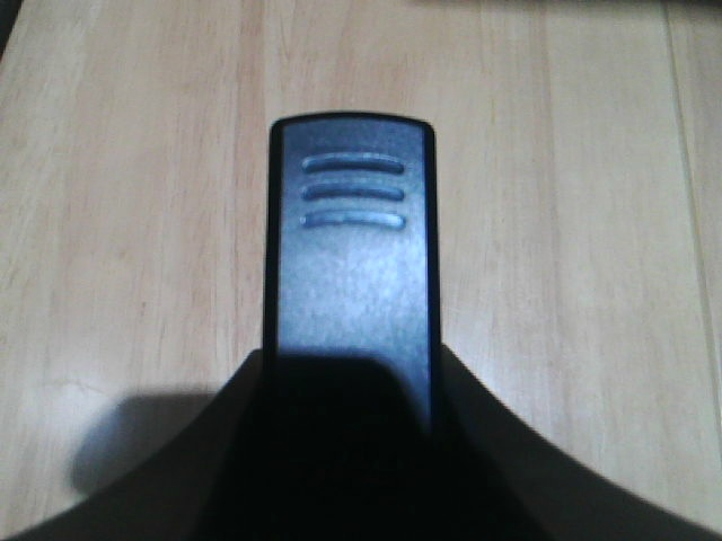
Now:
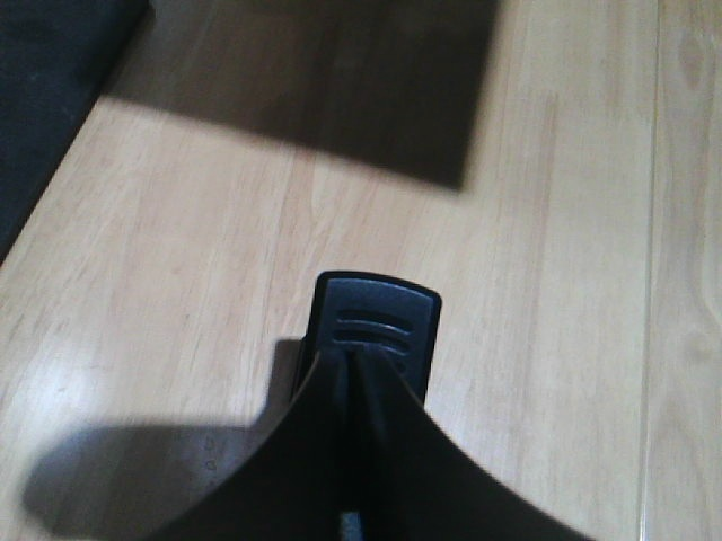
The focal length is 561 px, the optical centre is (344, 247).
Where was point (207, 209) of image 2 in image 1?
[145, 175]
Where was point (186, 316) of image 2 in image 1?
[143, 304]
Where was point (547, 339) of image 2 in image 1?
[576, 250]
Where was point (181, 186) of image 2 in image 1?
[110, 154]
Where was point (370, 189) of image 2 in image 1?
hidden
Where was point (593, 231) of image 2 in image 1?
[610, 112]
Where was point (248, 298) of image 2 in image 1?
[212, 269]
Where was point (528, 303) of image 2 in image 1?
[545, 212]
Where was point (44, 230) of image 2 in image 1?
out of view
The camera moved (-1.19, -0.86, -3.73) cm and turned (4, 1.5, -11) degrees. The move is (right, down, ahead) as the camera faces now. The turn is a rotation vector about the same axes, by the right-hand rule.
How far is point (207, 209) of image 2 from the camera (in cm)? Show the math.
Same point in image 1: (145, 175)
Lens distortion: small
With the camera's turn undone = (145, 175) rotated by (-4, -1.5, 11) degrees = (144, 176)
Disparity in x = 144 - 207 = -63 px
Pixels from centre = 144 - 344 = -200 px
Depth = (focal length * move right - pixels from centre * move ahead) / disparity = (561 * (-1.19) - (-200) * (-3.73)) / (-63) = (-667.59 - 746) / (-63) = -1413.59 / (-63) = 22.4 cm
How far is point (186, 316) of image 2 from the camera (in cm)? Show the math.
Same point in image 1: (143, 304)
Lens distortion: small
With the camera's turn undone = (143, 304) rotated by (-4, -1.5, 11) degrees = (114, 303)
Disparity in x = 114 - 186 = -72 px
Pixels from centre = 114 - 344 = -230 px
Depth = (focal length * move right - pixels from centre * move ahead) / disparity = (561 * (-1.19) - (-230) * (-3.73)) / (-72) = (-667.59 - 857.9) / (-72) = -1525.49 / (-72) = 21.2 cm
